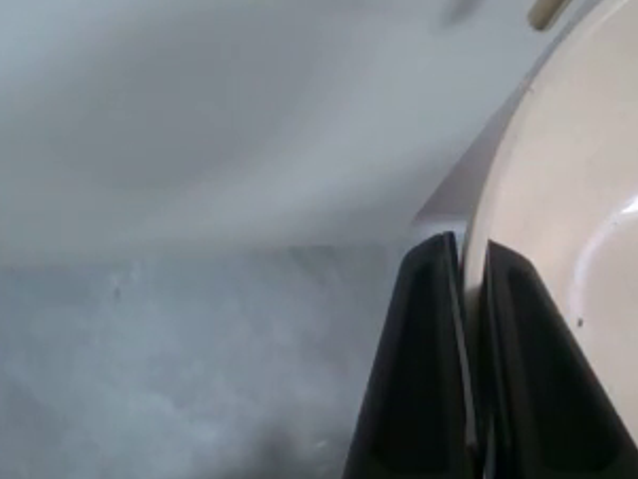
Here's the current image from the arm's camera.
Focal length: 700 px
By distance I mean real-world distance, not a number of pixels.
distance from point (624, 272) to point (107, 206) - 429 mm
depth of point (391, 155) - 493 mm
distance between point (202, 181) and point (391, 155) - 132 mm
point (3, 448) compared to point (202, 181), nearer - Point (202, 181)
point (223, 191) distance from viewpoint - 521 mm
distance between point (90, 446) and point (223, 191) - 362 mm
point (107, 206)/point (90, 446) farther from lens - Point (90, 446)
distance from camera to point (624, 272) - 167 mm
